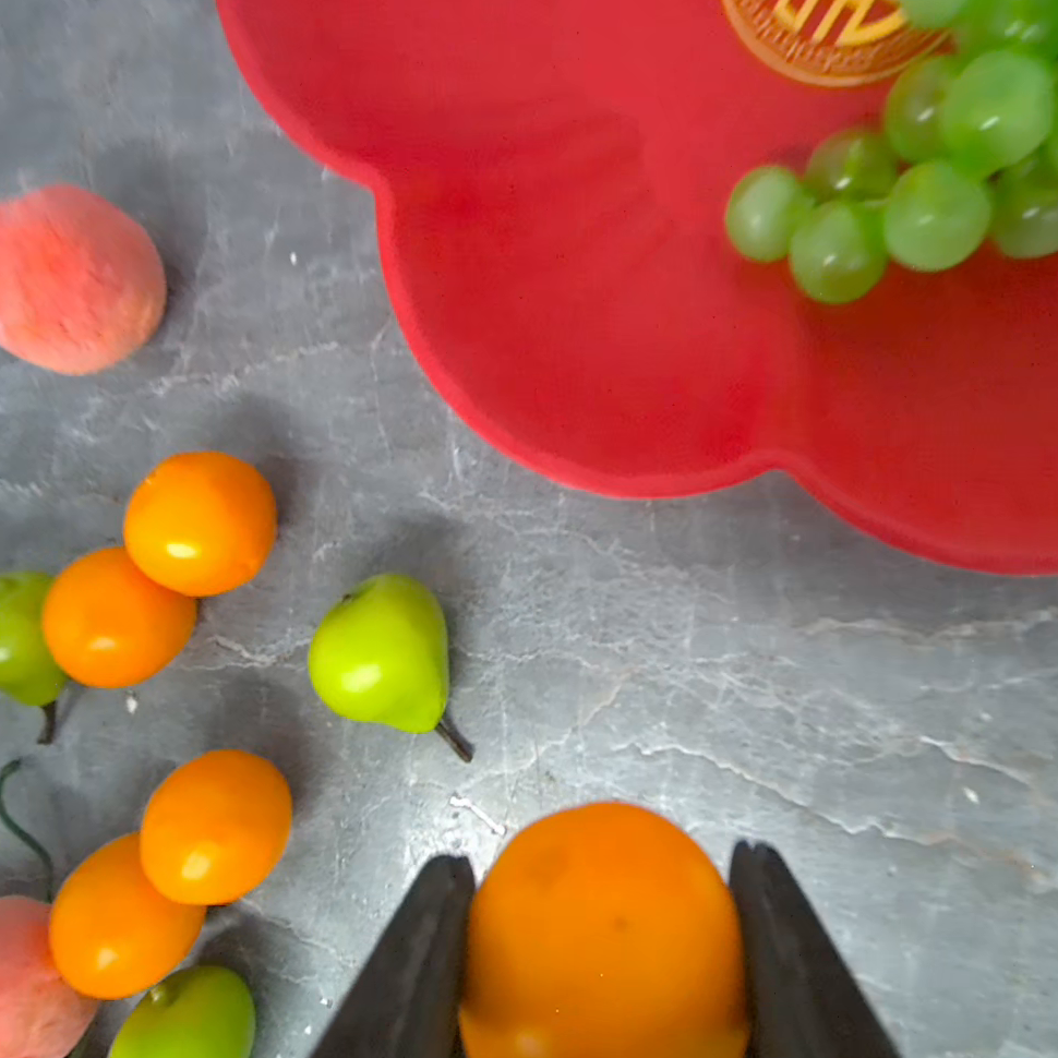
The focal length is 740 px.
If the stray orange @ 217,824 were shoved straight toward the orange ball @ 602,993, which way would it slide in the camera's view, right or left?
right
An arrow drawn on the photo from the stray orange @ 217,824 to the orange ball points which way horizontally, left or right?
right
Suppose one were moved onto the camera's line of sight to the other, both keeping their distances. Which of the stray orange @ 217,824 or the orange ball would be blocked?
the stray orange
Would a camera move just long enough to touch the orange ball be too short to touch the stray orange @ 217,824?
yes
